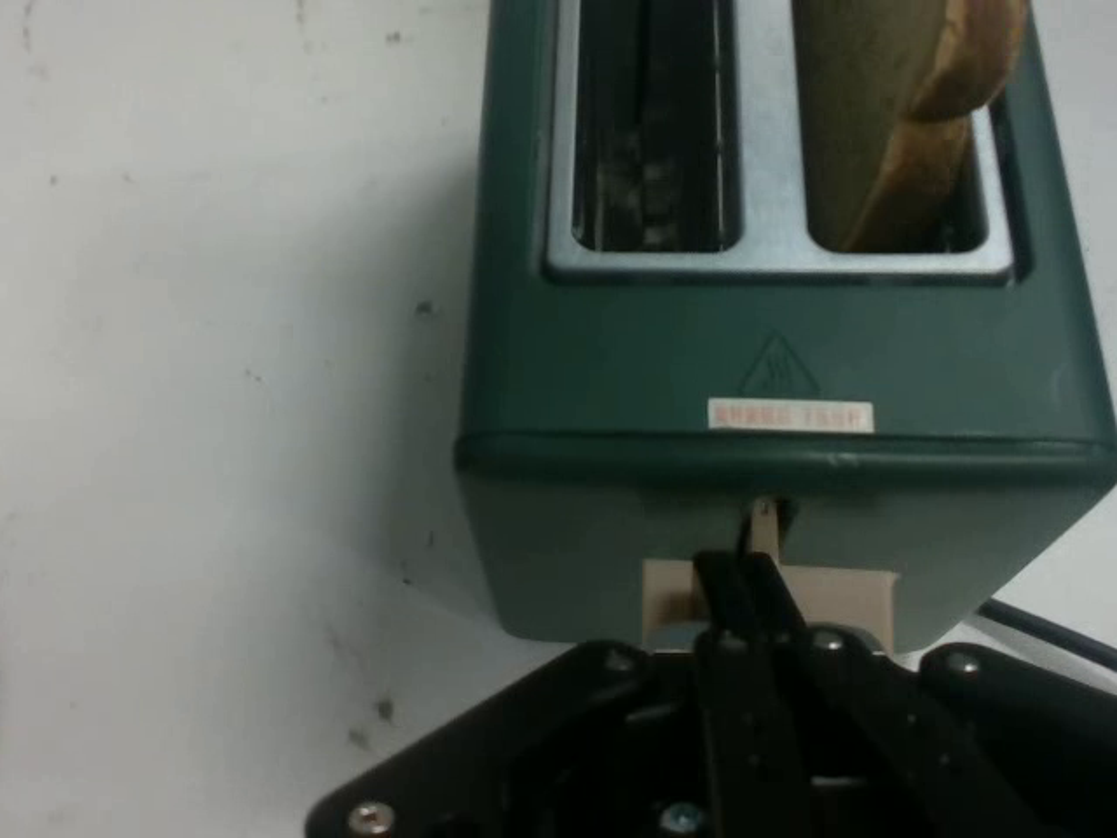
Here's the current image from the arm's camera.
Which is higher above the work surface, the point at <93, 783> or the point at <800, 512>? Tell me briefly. Of the point at <93, 783> and the point at <800, 512>, the point at <800, 512> is higher.
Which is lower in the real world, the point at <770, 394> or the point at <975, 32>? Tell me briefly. The one that's lower is the point at <770, 394>.
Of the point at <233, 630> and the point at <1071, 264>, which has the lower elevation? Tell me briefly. Of the point at <233, 630> and the point at <1071, 264>, the point at <233, 630> is lower.
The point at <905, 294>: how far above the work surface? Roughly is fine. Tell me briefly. Measured up from the work surface, the point at <905, 294> is at 0.16m.
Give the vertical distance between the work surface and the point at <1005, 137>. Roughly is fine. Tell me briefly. The point at <1005, 137> is 0.16m above the work surface.
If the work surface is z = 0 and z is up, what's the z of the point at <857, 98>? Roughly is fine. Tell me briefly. Measured up from the work surface, the point at <857, 98> is at 0.15m.
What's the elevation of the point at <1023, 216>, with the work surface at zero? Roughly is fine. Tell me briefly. Relative to the work surface, the height of the point at <1023, 216> is 0.16m.
